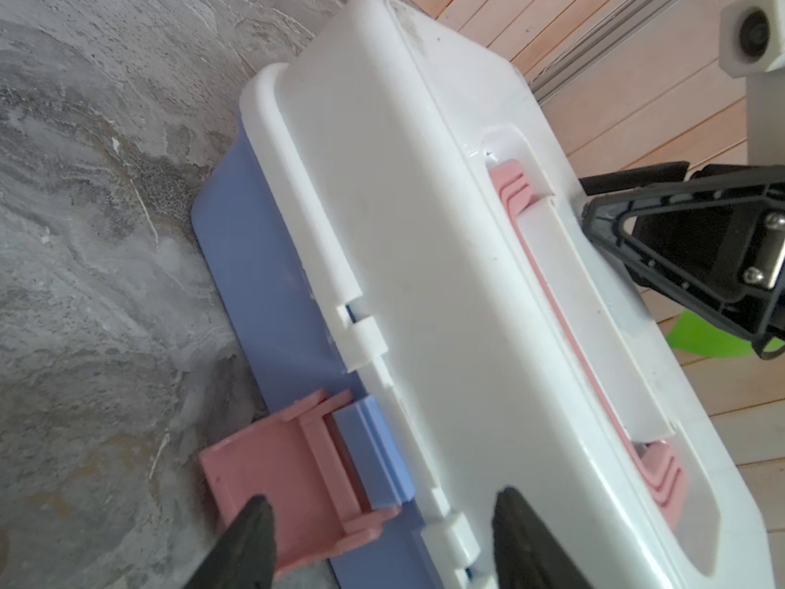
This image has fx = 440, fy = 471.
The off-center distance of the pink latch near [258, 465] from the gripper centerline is 4.0 cm to the left.
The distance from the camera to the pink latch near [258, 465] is 14.5 cm.
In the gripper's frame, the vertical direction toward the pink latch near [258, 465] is down.
